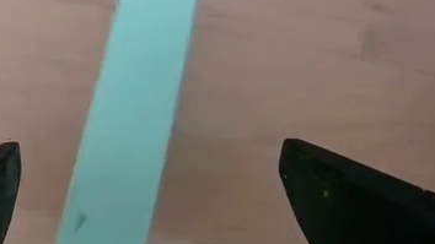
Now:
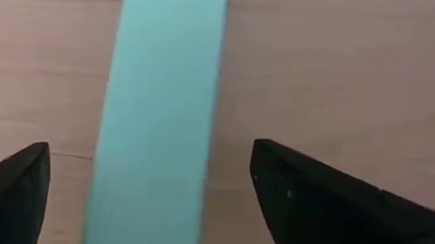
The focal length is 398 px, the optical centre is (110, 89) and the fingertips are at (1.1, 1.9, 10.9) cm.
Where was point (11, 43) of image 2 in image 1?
[10, 30]
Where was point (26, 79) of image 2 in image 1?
[21, 62]
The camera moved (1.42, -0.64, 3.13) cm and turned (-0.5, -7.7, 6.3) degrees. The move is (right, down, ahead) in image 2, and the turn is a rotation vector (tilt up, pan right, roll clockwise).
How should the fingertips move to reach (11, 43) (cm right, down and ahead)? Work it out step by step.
In image 1: (10, 30)
Lens distortion: small
Without the rotation = (10, 30) rotated by (0.5, 7.7, -6.3) degrees = (59, 36)
Parallax in x = 59 − 11 = 48 px
Pixels from centre = 59 − 110 = -51 px
Depth = (focal length × move right − pixels from centre × move ahead) ÷ parallax = (398 × 1.42 − (-51) × 3.13) ÷ 48 = (565.16 − (-159.63)) ÷ 48 = 724.79 ÷ 48 = 15.1 cm
Right of the camera = (x − centre x) × depth ÷ focal length = (11 − 110) × 15.1 ÷ 398 = -3.8 cm
Down from the camera = (y − centre y) × depth ÷ focal length = (43 − 89) × 15.1 ÷ 398 = -1.7 cm
From the fingertips = (right, down, depth) − fingertips = (-3.8, -1.7, 15.1) − (1.1, 1.9, 10.9) = (-4.9, -3.6, 4.2) cm
Is that point where the fingertips would close? no
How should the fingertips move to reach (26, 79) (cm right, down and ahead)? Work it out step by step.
In image 1: (21, 62)
Lens distortion: small
Without the rotation = (21, 62) rotated by (0.5, 7.7, -6.3) degrees = (73, 66)
Parallax in x = 73 − 26 = 47 px
Pixels from centre = 73 − 110 = -37 px
Depth = (focal length × move right − pixels from centre × move ahead) ÷ parallax = (398 × 1.42 − (-37) × 3.13) ÷ 47 = (565.16 − (-115.81)) ÷ 47 = 680.97 ÷ 47 = 14.5 cm
Right of the camera = (x − centre x) × depth ÷ focal length = (26 − 110) × 14.5 ÷ 398 = -3.1 cm
Down from the camera = (y − centre y) × depth ÷ focal length = (79 − 89) × 14.5 ÷ 398 = -0.4 cm
From the fingertips = (right, down, depth) − fingertips = (-3.1, -0.4, 14.5) − (1.1, 1.9, 10.9) = (-4.2, -2.3, 3.6) cm
Is that point where the fingertips would close? no
